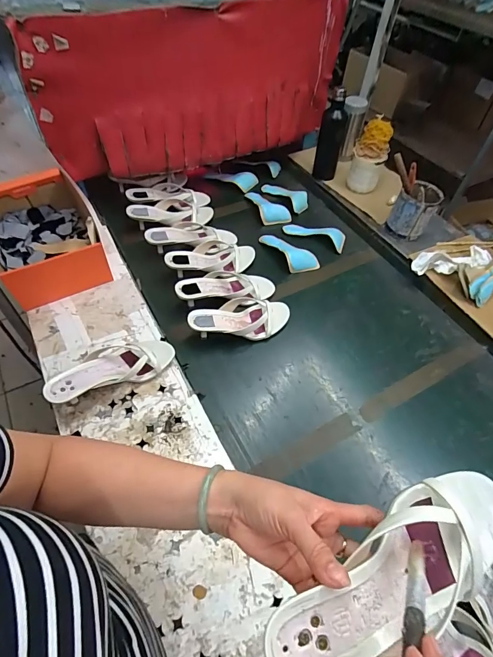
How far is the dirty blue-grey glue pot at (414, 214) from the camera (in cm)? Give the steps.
Opposite edges: (428, 183), (399, 237)
Physical size ≈ 16.2 cm
Apparent size = sqrt((428 - 399)^2 + (237 - 183)^2) = 61 px
Focal length ≈ 360 px
Depth = focal length * physical size / apparent size = 360 * 16.2 / 61 = 95.6 cm
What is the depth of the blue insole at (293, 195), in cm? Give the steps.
Opposite edges: (261, 191), (308, 200)
Physical size ≈ 14.5 cm
Apparent size = sqrt((308 - 261)^2 + (200 - 191)^2) = 48 px
Depth = focal length * physical size / apparent size = 360 * 14.5 / 48 = 108.8 cm
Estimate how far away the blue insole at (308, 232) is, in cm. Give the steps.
Opposite edges: (284, 225), (343, 247)
Physical size ≈ 17.5 cm
Apparent size = sqrt((343 - 284)^2 + (247 - 225)^2) = 63 px
Depth = focal length * physical size / apparent size = 360 * 17.5 / 63 = 100.0 cm
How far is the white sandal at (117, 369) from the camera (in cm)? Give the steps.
Opposite edges: (43, 386), (175, 351)
Physical size ≈ 24.4 cm
Apparent size = sqrt((175 - 43)^2 + (386 - 351)^2) = 137 px
Depth = focal length * physical size / apparent size = 360 * 24.4 / 137 = 64.1 cm
